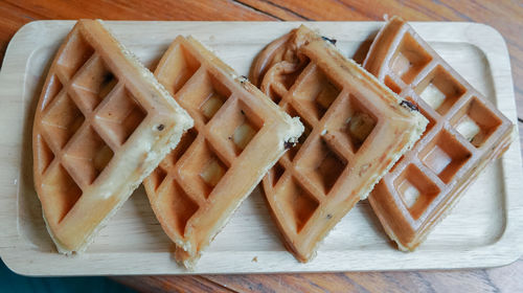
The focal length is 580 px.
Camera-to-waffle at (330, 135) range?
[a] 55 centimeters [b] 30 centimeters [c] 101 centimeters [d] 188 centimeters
b
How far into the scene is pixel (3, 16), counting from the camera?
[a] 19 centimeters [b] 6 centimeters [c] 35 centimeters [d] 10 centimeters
c
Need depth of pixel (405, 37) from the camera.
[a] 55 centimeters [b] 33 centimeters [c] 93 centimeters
b
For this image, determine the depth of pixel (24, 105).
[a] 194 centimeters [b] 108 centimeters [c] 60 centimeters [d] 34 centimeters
d
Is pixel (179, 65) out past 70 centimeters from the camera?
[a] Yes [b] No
b
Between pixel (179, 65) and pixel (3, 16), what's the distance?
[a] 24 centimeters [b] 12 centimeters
b
